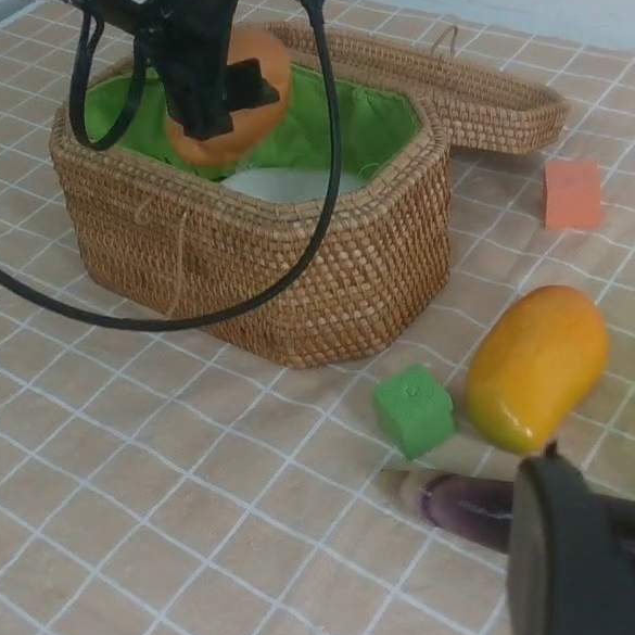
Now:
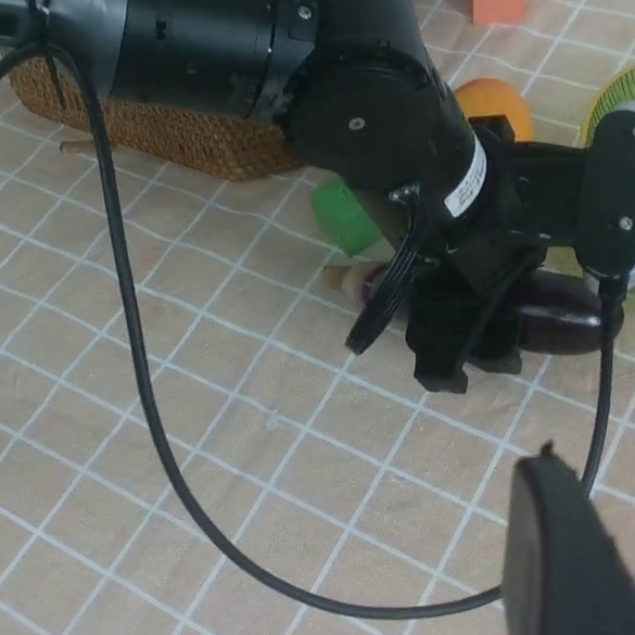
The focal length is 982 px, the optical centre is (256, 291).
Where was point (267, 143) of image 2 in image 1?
[327, 334]
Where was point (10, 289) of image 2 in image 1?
[54, 465]
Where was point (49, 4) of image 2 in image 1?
moved
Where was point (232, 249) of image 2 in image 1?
[287, 441]
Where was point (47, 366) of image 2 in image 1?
[83, 553]
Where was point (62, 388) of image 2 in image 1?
[96, 579]
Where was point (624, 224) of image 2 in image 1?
moved
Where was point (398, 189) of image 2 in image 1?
moved
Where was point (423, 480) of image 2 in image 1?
out of view
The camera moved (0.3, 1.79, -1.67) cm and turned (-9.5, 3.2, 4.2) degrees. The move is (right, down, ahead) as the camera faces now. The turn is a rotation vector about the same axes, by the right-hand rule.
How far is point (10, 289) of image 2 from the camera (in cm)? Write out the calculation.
Same point in image 1: (54, 465)
Lens distortion: small
Without the rotation = (54, 465) rotated by (9.5, -3.2, -4.2) degrees = (7, 318)
Shift in y = 318 - 289 = 29 px
Pixels from centre = 318 - 291 = 27 px
Depth = (focal length * move down - pixels from centre * move ahead) / shift = (982 * 1.79 - 27 * (-1.67)) / 29 = (1757.78 - (-45.09)) / 29 = 1802.87 / 29 = 62.2 cm
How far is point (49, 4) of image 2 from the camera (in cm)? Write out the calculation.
Same point in image 1: it moved, so can't triangulate
Depth by eye: about 32.8 cm
